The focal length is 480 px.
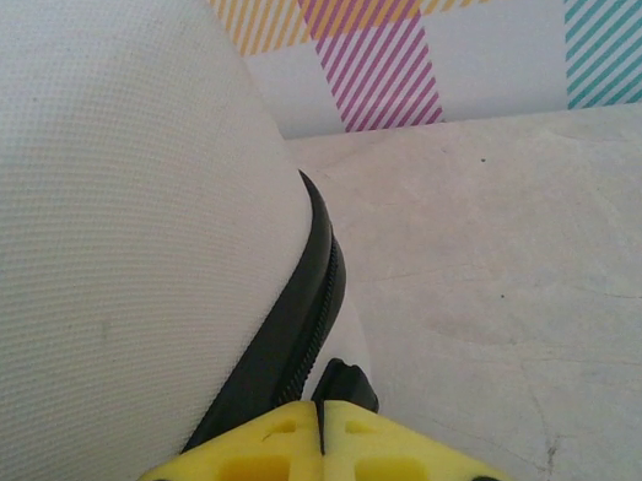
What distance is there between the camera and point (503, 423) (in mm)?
200

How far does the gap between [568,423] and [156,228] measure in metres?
0.182

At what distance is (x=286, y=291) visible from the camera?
122mm

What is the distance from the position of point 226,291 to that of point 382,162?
276 millimetres

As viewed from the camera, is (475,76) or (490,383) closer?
(490,383)

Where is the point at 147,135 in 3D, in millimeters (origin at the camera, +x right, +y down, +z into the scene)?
(-31, -19, 85)

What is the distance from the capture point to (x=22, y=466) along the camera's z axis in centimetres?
7.1

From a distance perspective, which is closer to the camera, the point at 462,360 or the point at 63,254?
the point at 63,254

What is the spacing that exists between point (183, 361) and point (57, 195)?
40 millimetres

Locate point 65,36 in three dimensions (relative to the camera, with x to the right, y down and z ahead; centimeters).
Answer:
(-4.3, -3.4, 7.9)

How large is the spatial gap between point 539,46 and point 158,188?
0.311 metres

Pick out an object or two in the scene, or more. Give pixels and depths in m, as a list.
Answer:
- shell [75,195]: 0.074 m

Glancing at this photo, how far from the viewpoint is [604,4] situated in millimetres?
287

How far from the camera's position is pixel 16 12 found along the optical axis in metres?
0.078

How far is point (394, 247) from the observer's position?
0.295 m

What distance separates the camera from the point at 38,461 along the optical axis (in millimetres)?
72

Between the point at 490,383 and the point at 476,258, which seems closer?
the point at 490,383

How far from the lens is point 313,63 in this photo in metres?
0.389
